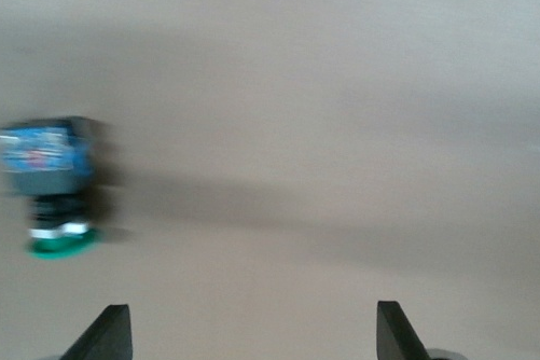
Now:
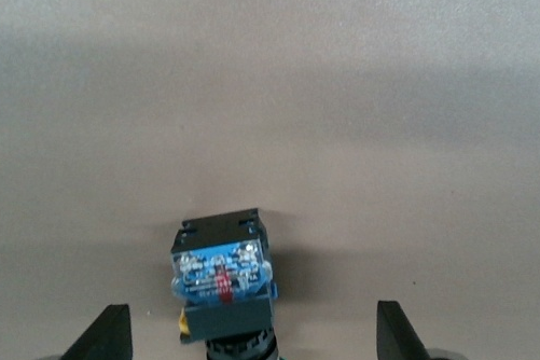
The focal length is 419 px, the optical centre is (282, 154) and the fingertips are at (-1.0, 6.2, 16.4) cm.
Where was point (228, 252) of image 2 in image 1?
[39, 134]
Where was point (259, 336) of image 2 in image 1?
[67, 199]
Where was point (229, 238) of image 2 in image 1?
[41, 125]
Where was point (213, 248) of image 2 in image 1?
[29, 129]
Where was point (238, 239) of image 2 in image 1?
[49, 125]
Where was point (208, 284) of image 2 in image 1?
[24, 155]
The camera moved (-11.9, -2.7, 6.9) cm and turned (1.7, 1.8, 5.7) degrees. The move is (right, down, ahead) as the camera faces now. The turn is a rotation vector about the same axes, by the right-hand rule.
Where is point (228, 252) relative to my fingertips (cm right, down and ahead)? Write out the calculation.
In image 1: (39, 134)
Lens distortion: small
Without the rotation = (39, 134) rotated by (-1.7, -1.8, -5.7) degrees = (21, 172)
Parallax in x = 21 - 228 = -207 px
Pixels from centre = 21 - 282 = -261 px
Depth = (focal length * move right - pixels from centre * move ahead) / parallax = (419 * (-11.9) - (-261) * 6.9) / (-207) = (-4986.1 - (-1800.9)) / (-207) = -3185.2 / (-207) = 15.4 cm
Right of the camera = (x - centre x) * depth / focal length = (228 - 282) * 15.4 / 419 = -2.0 cm
Down from the camera = (y - centre y) * depth / focal length = (252 - 154) * 15.4 / 419 = 3.6 cm
From the fingertips = (right, down, depth) - fingertips = (-2.0, 3.6, 15.4) - (-1.0, 6.2, 16.4) = (-1.0, -2.6, -1.0) cm
Between the fingers? no
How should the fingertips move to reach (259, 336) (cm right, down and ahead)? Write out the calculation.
In image 1: (67, 199)
Lens distortion: small
Without the rotation = (67, 199) rotated by (-1.7, -1.8, -5.7) degrees = (55, 235)
Parallax in x = 55 - 259 = -204 px
Pixels from centre = 55 - 282 = -227 px
Depth = (focal length * move right - pixels from centre * move ahead) / parallax = (419 * (-11.9) - (-227) * 6.9) / (-204) = (-4986.1 - (-1566.3)) / (-204) = -3419.8 / (-204) = 16.8 cm
Right of the camera = (x - centre x) * depth / focal length = (259 - 282) * 16.8 / 419 = -0.9 cm
Down from the camera = (y - centre y) * depth / focal length = (336 - 154) * 16.8 / 419 = 7.3 cm
From the fingertips = (right, down, depth) - fingertips = (-0.9, 7.3, 16.8) - (-1.0, 6.2, 16.4) = (0.1, 1.1, 0.4) cm
Between the fingers? maybe
